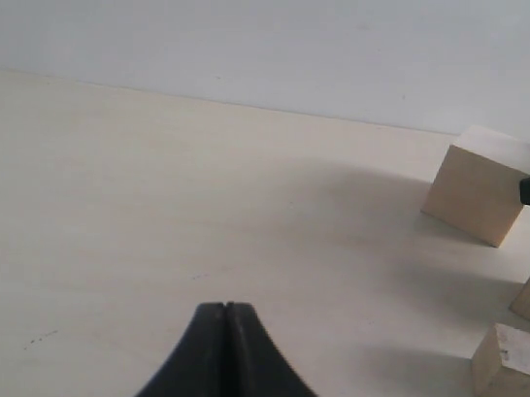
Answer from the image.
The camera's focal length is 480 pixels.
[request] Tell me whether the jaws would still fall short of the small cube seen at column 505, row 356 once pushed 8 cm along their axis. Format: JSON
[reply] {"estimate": true}
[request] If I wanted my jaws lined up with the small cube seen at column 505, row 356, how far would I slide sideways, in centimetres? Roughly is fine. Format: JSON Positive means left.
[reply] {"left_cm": -17}
